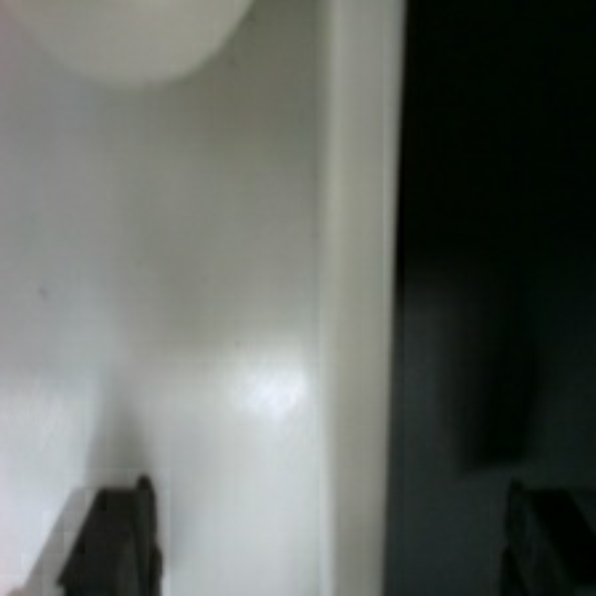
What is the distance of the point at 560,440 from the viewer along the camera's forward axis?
0.099 metres

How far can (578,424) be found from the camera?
9.8 cm

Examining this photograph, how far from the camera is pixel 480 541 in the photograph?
105 mm

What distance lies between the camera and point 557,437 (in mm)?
99
